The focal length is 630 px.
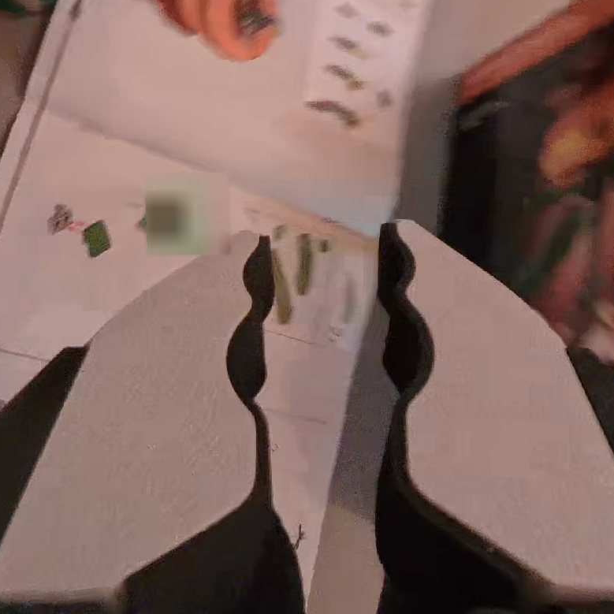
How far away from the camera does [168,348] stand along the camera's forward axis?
3.71 inches

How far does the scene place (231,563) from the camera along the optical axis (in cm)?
7.2

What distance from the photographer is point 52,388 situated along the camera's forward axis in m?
0.088

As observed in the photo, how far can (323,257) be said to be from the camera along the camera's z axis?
0.315 metres

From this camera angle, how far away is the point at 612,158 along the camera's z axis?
0.245 metres

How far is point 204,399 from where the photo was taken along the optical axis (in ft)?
0.281

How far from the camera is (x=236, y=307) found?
0.102 metres

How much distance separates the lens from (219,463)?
0.077 metres

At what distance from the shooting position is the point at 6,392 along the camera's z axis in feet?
0.828
